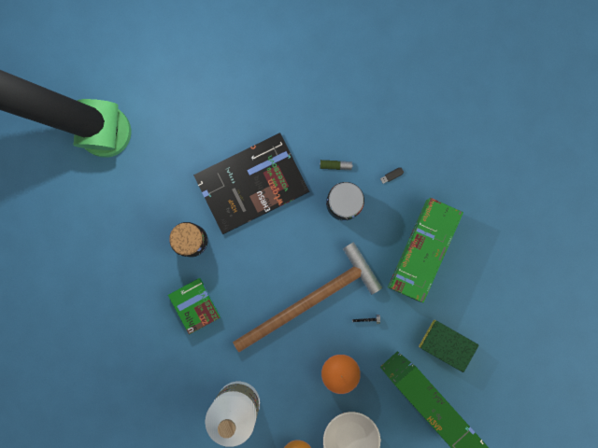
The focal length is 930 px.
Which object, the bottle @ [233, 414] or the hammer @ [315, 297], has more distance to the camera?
the hammer

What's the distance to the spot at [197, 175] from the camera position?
189cm

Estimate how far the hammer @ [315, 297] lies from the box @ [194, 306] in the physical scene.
24cm

